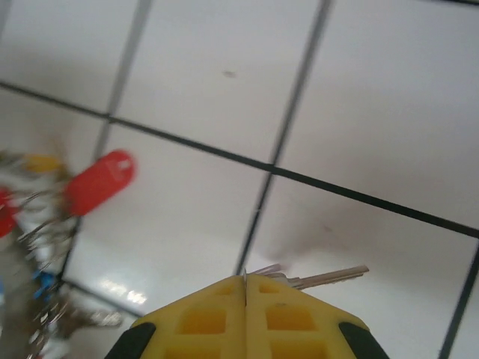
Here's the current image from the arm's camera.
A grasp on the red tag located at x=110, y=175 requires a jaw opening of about 0.8 in.
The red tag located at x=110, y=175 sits 6.6 in from the camera.
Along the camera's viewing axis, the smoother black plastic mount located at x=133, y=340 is 2.3 in out.
